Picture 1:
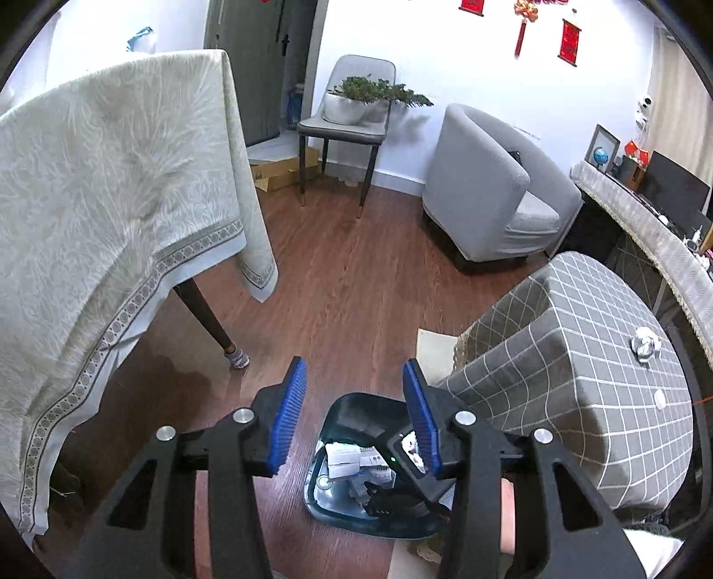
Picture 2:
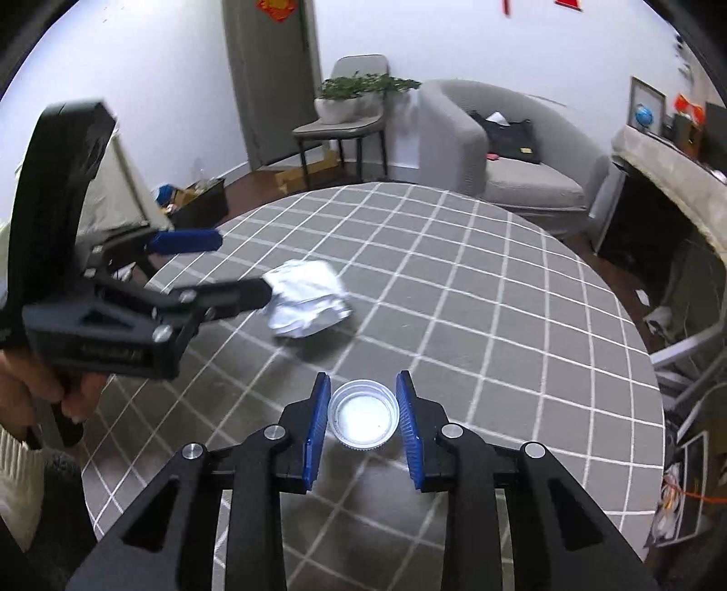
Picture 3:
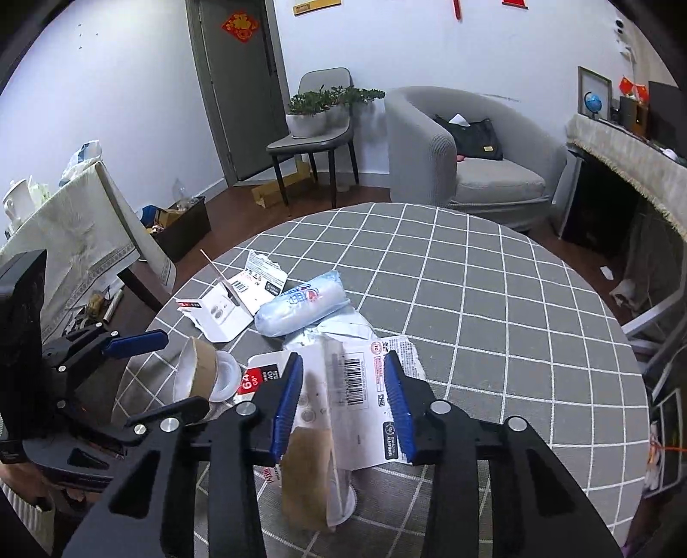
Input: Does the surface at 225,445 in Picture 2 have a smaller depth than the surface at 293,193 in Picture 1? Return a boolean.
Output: true
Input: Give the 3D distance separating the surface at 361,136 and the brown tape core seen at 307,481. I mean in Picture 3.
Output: 170.8 cm
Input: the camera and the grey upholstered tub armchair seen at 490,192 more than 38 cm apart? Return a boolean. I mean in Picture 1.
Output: true
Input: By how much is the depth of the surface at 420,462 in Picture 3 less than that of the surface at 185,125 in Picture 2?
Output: 130.6 cm
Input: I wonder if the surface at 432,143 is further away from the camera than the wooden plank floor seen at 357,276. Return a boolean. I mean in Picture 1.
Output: true
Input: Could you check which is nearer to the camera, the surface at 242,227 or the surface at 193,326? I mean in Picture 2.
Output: the surface at 193,326
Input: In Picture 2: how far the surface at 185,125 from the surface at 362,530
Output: 227.4 cm
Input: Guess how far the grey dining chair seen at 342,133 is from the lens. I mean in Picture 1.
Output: 105.5 cm
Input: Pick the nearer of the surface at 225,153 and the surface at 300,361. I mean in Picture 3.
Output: the surface at 300,361
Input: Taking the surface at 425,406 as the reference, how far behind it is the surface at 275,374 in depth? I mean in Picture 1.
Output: 61.5 cm
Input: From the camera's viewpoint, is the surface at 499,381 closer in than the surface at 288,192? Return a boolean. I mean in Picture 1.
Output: true
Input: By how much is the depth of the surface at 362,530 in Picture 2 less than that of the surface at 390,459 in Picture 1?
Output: 12.6 cm
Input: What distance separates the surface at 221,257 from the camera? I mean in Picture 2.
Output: 25.3 cm
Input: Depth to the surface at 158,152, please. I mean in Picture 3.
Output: 140.5 cm
